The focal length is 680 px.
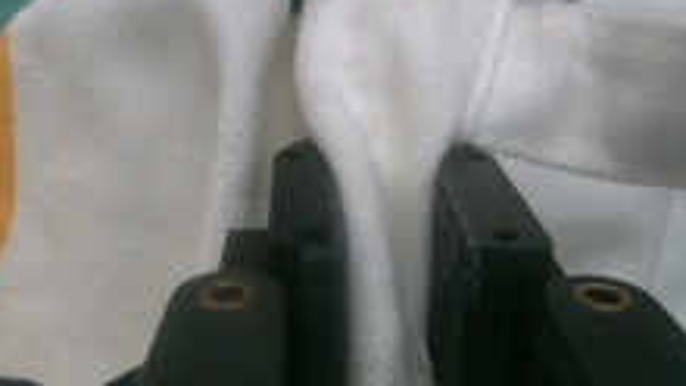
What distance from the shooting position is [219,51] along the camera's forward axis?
108mm

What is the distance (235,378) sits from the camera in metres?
0.063

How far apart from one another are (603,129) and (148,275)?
7.9cm

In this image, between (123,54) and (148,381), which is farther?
(123,54)

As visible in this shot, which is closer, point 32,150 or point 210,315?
point 210,315

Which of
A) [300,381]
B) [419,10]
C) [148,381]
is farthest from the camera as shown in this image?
[419,10]

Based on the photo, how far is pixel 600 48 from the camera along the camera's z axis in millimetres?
113

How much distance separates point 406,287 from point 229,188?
0.032 m

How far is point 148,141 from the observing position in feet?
0.363

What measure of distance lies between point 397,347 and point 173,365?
0.103ft

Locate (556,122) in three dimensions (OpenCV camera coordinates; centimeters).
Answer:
(3.6, -1.2, 11.7)

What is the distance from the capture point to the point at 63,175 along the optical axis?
11.2cm

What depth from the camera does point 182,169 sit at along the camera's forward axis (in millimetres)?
110

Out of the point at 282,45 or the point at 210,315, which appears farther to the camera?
the point at 282,45

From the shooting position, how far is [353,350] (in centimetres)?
8.4

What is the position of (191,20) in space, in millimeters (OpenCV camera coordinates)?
(-24, -27, 109)

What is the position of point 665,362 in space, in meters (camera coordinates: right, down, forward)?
(0.032, 0.017, 0.066)

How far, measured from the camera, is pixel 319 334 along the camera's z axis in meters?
0.080

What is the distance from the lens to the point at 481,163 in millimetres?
101

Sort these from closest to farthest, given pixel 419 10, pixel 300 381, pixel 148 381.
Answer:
pixel 148 381
pixel 300 381
pixel 419 10

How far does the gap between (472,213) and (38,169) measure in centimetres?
7.2

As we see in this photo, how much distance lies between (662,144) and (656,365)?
0.057 metres

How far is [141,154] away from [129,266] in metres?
0.019
